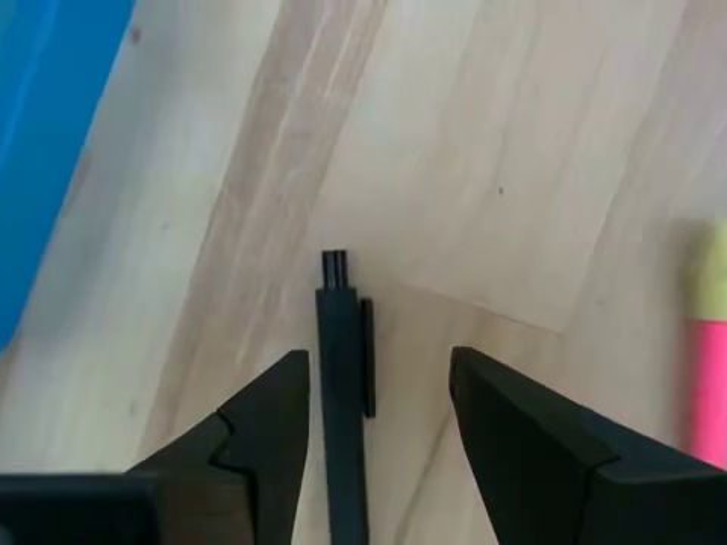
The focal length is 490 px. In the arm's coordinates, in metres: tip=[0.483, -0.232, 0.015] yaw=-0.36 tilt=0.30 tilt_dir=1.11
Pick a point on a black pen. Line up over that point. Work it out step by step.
Black pen: pixel (340, 377)
Spot straight below the gripper: (372, 356)
Error right in the picture ~ -0.008 m
Error up in the picture ~ -0.004 m
Picture right, in the arm's axes = (cos(yaw), sin(yaw)) = (cos(-0.36), sin(-0.36)) = (0.936, -0.352)
Picture up, in the arm's axes = (-sin(yaw), cos(yaw)) = (0.352, 0.936)
Move = error right * picture right + error up * picture up = -0.008 * (0.936, -0.352) + (-0.004) * (0.352, 0.936) = (-0.009, -0.001) m
Target = tip + move = (0.483, -0.232) + (-0.009, -0.001) = (0.474, -0.233) m
Length of the move = sqrt((-0.009)**2 + (-0.001)**2) = 0.009 m
Already lined up (within 0.02 m)? 0.009 < 0.02, so yes
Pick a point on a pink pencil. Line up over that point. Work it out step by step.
Pink pencil: pixel (714, 356)
Spot straight below the gripper: (372, 356)
Error right in the picture ~ 0.080 m
Error up in the picture ~ 0.000 m
Picture right, in the arm's axes = (cos(yaw), sin(yaw)) = (cos(-0.36), sin(-0.36)) = (0.936, -0.352)
Picture up, in the arm's axes = (-sin(yaw), cos(yaw)) = (0.352, 0.936)
Move = error right * picture right + error up * picture up = 0.080 * (0.936, -0.352) + 0.000 * (0.352, 0.936) = (0.075, -0.028) m
Target = tip + move = (0.483, -0.232) + (0.075, -0.028) = (0.558, -0.260) m
Length of the move = sqrt(0.075**2 + (-0.028)**2) = 0.080 m
Already lined up (within 0.02 m)? 0.080 >= 0.02, so no
